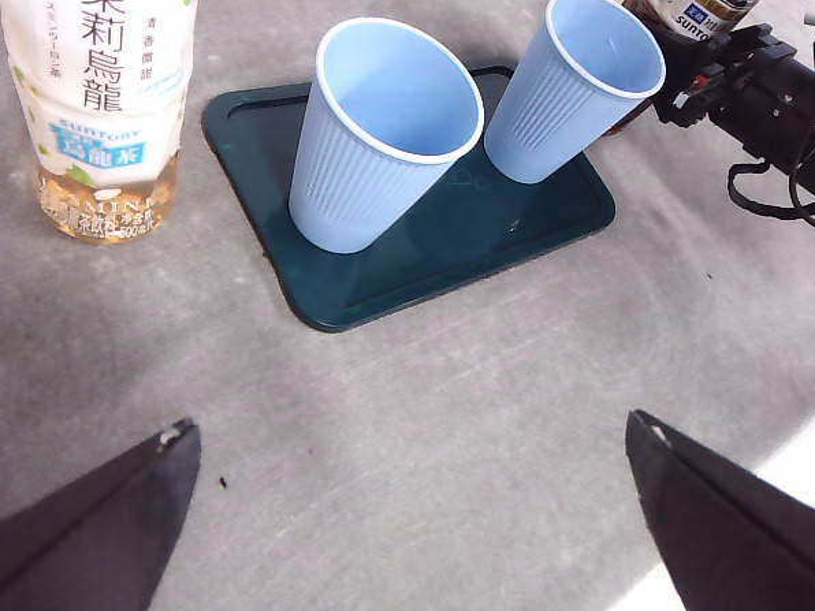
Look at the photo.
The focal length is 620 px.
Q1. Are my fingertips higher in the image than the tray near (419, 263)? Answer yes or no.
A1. No.

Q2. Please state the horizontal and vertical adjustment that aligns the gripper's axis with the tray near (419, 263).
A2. Right 0.001 m, down 0.050 m.

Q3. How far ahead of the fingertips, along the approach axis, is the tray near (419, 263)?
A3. Approximately 0.257 m.

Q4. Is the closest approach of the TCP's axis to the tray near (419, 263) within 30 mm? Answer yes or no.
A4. no

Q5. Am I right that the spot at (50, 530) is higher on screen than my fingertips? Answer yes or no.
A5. No.

